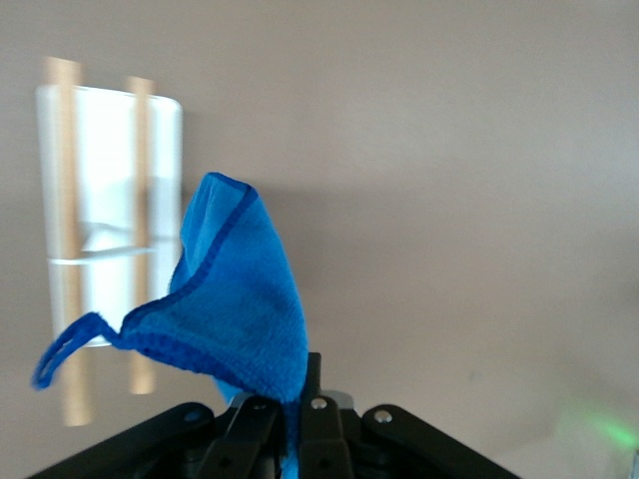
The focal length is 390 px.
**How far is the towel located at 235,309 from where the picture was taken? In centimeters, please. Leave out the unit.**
14.6

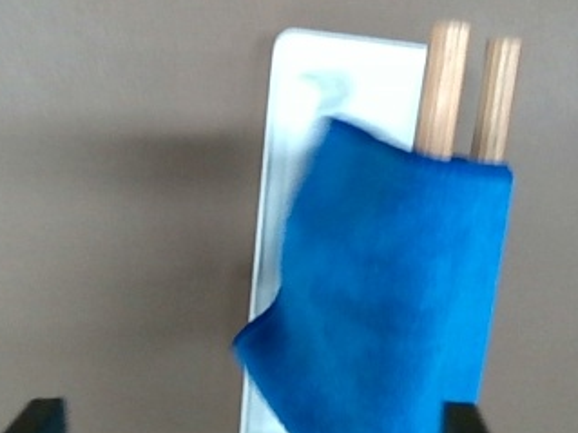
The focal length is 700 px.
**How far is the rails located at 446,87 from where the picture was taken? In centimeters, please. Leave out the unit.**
26.3

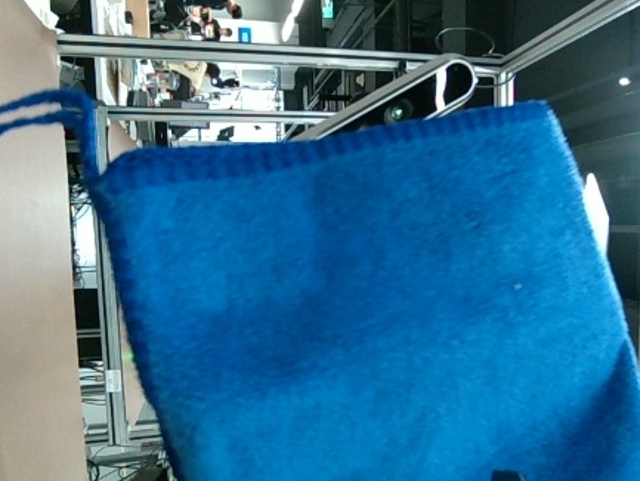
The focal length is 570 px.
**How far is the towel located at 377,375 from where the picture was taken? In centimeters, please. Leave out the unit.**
15.8

